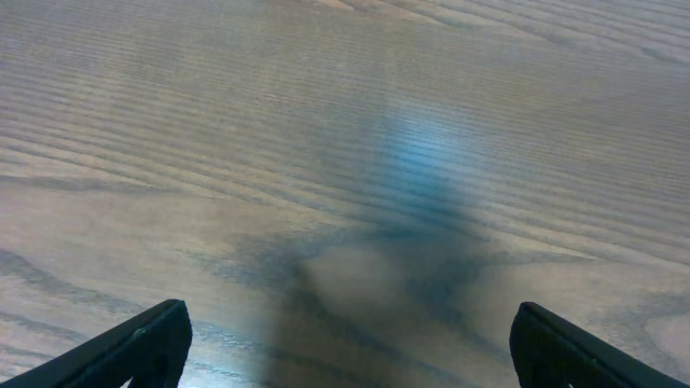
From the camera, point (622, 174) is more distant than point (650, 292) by 1.3 in.
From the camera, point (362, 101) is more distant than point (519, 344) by 6.0 in.
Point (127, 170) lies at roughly 8.3 in from the camera.
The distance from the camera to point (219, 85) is 9.5 in.
